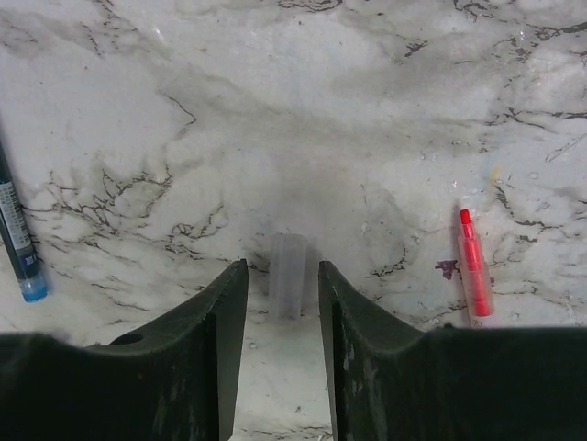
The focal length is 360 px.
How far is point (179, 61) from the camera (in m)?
0.13
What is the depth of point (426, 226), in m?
0.14
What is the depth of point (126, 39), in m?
0.13
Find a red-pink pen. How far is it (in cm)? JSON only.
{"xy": [473, 266], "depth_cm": 13.8}
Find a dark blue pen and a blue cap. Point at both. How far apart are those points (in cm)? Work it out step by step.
Dark blue pen: pixel (25, 262), depth ≈ 16.4 cm
Blue cap: pixel (33, 288), depth ≈ 16.9 cm
Offset across the image ≈ 1.3 cm
Depth offset = 16.9 − 16.4 = 0.5 cm
Total distance = √(offset across the image² + depth offset²) = √(1.3² + 0.5²) = 1.4 cm
